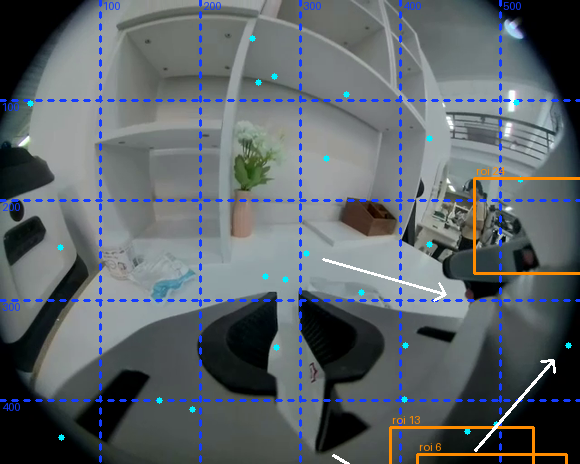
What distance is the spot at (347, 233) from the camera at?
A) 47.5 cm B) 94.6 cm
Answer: A
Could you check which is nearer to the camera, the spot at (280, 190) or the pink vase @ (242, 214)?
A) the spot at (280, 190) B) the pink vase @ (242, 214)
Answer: B
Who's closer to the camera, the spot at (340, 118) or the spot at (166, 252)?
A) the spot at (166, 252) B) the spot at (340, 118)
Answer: A
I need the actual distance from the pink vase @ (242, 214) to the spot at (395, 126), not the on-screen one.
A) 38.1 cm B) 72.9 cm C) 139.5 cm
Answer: B
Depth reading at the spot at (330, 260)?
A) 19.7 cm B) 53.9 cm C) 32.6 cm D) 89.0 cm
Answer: C
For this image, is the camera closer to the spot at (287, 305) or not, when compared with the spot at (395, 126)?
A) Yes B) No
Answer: A
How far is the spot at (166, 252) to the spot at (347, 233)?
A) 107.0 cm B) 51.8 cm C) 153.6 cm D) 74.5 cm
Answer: B
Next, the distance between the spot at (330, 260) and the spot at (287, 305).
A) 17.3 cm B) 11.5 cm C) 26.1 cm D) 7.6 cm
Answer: A
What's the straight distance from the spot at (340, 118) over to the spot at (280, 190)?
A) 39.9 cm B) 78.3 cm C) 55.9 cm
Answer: A
